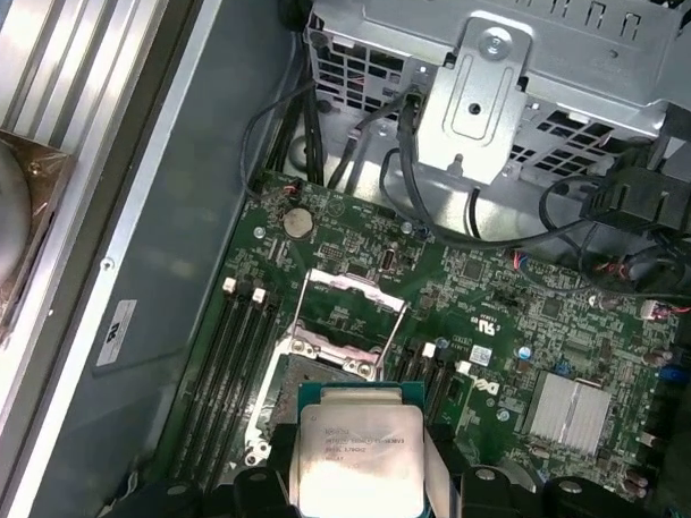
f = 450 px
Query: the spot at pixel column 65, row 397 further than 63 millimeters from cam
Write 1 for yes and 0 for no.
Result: 1
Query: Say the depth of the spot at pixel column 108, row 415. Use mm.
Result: around 215 millimeters
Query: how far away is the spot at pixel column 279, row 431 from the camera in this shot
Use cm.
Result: around 14.5 centimeters
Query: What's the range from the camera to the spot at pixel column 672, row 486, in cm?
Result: around 27.5 centimeters
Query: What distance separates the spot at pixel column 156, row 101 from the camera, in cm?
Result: around 16.3 centimeters
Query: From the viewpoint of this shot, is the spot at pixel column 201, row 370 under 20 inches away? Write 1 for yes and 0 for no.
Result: 1
